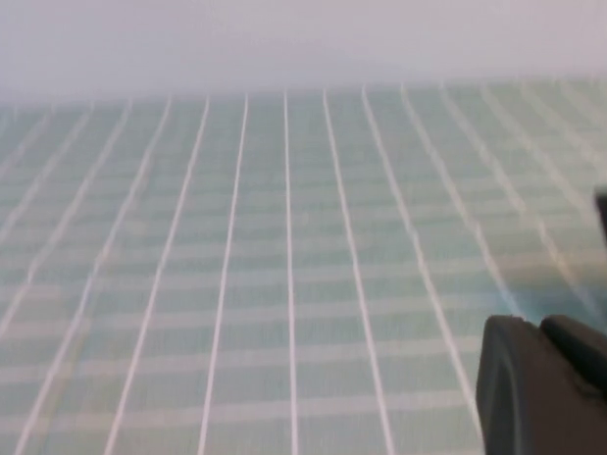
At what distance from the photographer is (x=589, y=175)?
0.528 meters

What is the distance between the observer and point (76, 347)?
36.7 centimetres

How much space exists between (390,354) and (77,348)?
7.50 inches

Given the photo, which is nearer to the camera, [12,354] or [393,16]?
[12,354]

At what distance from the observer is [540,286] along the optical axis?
398mm

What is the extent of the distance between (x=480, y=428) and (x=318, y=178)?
48.1cm

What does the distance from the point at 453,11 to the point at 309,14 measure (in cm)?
16.8

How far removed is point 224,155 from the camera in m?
0.598

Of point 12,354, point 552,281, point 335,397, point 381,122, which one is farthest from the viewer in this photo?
point 381,122

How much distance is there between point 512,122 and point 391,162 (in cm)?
16.0

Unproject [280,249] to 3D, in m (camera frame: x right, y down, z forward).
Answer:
(-0.017, 0.017, 0.450)

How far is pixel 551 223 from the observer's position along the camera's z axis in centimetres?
46.3

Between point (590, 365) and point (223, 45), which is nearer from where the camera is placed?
point (590, 365)

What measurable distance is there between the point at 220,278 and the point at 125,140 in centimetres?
28.4

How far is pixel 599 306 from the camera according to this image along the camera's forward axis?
0.377 meters

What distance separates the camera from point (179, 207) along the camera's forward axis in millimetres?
511

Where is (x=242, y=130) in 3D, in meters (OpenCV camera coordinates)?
(-0.066, -0.105, 0.648)

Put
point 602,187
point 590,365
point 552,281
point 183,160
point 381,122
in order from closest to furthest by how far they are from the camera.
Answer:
point 590,365
point 552,281
point 602,187
point 183,160
point 381,122

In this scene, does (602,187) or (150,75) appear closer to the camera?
(602,187)

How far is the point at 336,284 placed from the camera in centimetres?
40.9

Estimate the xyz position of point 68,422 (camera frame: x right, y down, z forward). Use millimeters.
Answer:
(-125, 104, 317)

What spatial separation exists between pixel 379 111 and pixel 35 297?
42.1cm

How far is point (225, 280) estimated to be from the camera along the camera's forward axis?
0.418 metres
